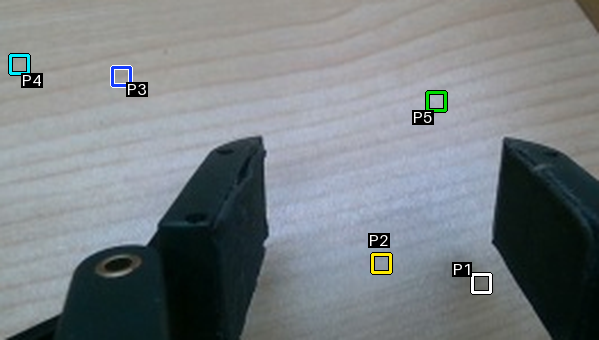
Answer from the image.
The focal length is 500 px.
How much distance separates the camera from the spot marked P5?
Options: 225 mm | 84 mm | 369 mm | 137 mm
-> 137 mm
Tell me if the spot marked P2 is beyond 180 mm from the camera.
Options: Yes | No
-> No
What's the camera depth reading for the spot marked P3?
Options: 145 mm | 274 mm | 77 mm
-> 145 mm
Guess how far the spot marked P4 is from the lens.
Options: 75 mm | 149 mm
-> 149 mm
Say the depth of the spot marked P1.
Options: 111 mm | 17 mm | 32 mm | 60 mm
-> 111 mm
